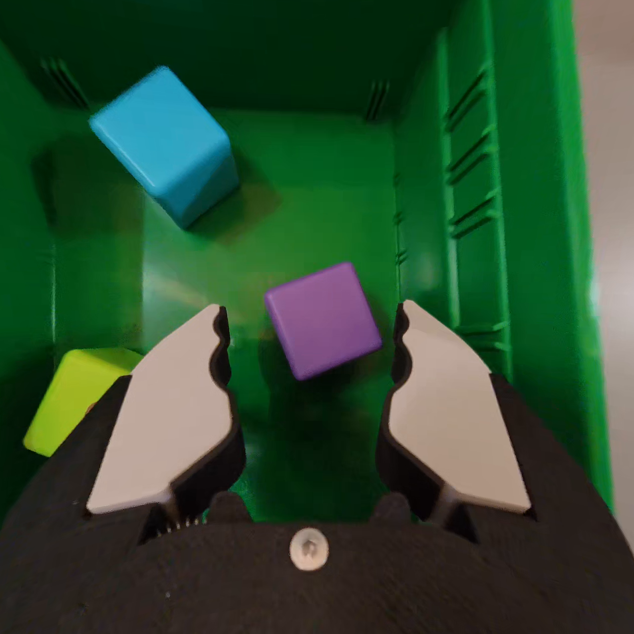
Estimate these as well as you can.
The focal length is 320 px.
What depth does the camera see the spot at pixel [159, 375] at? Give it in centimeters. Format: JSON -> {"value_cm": 8.8}
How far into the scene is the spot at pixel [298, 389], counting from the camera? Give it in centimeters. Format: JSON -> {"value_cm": 17.3}
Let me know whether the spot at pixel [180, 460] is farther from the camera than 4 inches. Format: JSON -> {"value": false}
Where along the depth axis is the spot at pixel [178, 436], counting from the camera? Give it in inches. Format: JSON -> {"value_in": 2.8}
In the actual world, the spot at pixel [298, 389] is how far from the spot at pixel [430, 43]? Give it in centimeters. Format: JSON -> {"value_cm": 17.6}
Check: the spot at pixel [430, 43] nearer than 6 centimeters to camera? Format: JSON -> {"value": false}
